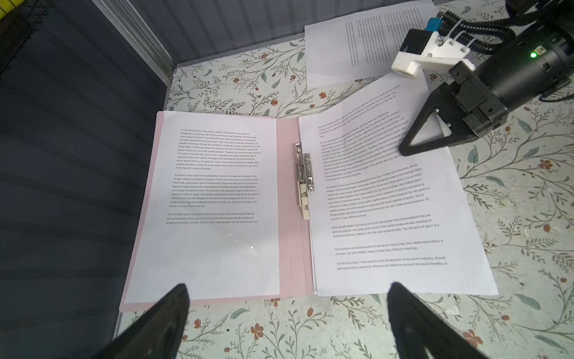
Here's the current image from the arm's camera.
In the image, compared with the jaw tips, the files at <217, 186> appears higher.
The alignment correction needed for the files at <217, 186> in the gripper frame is 11.8 centimetres to the left and 7.8 centimetres down.
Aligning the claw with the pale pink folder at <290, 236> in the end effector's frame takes 0.9 centimetres to the right and 13.9 centimetres down.
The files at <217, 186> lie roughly 28.6 centimetres from the fingertips.
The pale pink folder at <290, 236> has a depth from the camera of 33.2 centimetres.
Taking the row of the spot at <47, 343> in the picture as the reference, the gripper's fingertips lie above it.
